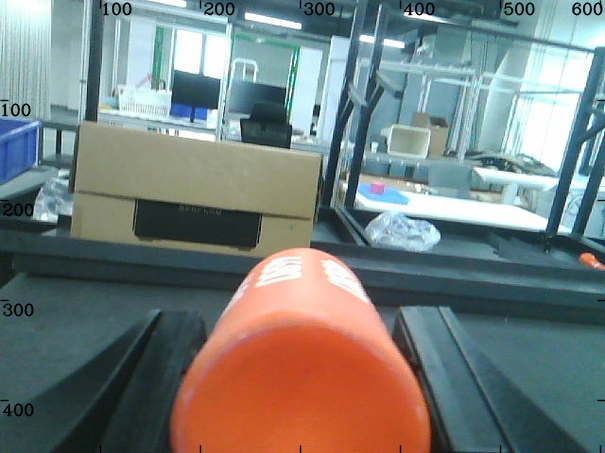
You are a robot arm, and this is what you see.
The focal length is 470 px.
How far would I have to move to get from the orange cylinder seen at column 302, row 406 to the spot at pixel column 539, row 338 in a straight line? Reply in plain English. Approximately 39.0 inches.
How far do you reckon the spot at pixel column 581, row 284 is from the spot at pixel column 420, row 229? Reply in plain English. Straight line: 20.4 inches.
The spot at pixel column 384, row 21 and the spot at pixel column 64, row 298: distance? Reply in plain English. Roughly 59.4 inches in a straight line.
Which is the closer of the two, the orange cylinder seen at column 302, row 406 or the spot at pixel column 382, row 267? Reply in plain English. The orange cylinder seen at column 302, row 406 is in front.
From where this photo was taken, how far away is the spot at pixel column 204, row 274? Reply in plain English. Maybe 35.4 inches.
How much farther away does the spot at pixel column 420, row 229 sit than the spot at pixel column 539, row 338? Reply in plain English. I'd say 28.8 inches.
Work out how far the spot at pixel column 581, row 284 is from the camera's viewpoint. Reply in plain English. I'd estimate 49.6 inches.
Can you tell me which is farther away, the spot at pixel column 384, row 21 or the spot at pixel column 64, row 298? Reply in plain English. The spot at pixel column 384, row 21 sits farther back.
